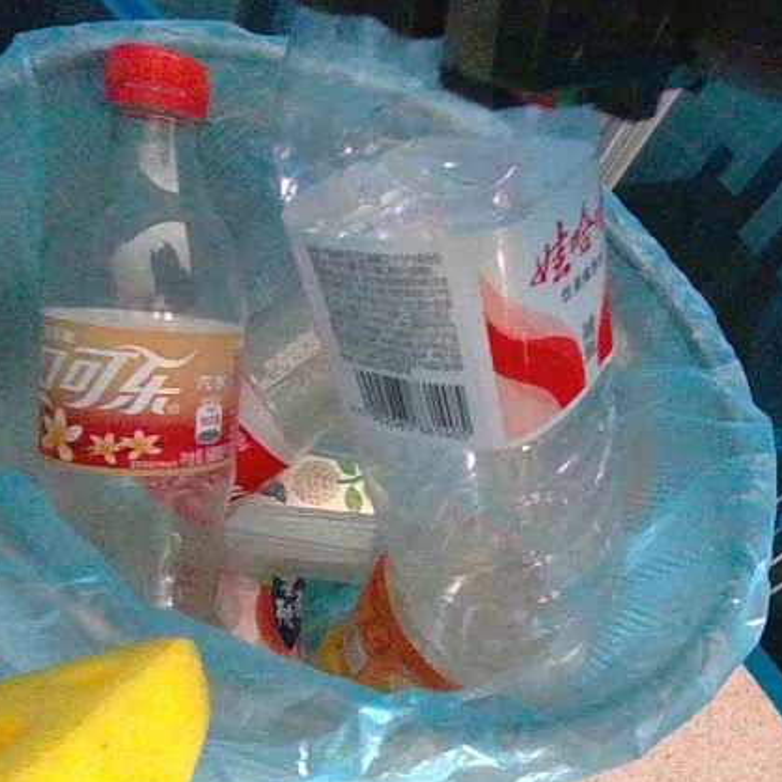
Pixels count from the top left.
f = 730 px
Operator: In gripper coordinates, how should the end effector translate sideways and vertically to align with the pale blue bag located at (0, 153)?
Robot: To center the pale blue bag located at (0, 153) on the tool axis, the gripper moves 14.1 cm left and 4.7 cm up.
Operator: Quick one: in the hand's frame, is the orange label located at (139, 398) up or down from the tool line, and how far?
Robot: The up/down move of the end effector in its own frame that lines it up with the orange label located at (139, 398) is 2.1 cm down.
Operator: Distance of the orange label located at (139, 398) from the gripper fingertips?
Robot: The orange label located at (139, 398) is located 16.8 cm from the end effector's fingertips.
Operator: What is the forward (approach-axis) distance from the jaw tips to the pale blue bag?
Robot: The forward distance from the fingertips along the gripper's pointing direction to the pale blue bag is 14.1 cm.
